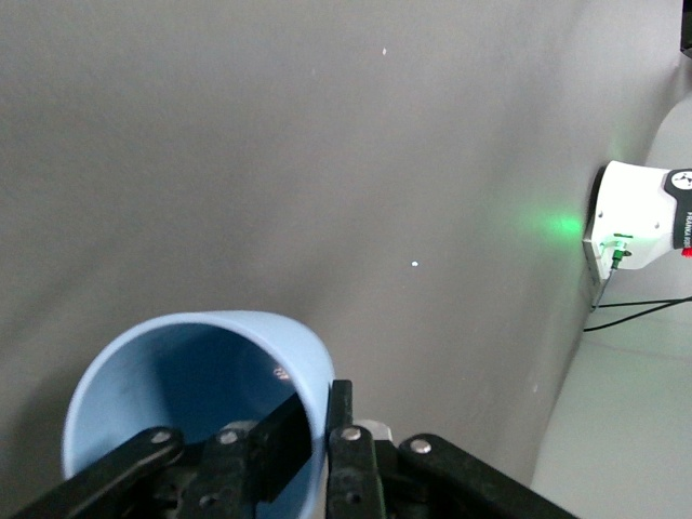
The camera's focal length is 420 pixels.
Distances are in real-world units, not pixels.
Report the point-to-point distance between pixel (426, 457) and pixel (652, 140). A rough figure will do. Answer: 107 centimetres
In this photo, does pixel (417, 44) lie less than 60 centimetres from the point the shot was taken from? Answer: yes
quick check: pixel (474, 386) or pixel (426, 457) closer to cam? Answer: pixel (426, 457)
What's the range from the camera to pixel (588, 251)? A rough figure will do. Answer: 68 centimetres
